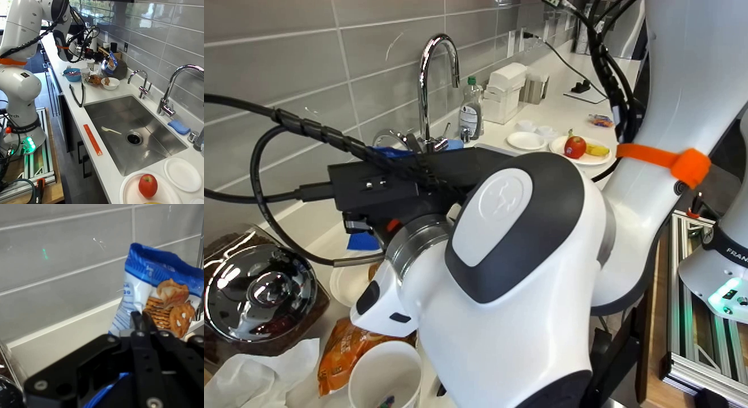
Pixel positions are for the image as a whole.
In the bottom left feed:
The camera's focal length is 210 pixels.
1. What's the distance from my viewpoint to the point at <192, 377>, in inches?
3.3 inches
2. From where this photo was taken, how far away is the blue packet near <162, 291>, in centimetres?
16.4 centimetres
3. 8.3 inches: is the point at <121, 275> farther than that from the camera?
yep
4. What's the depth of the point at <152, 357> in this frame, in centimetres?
9.7 centimetres
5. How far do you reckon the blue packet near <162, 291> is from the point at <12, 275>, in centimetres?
29.9 centimetres
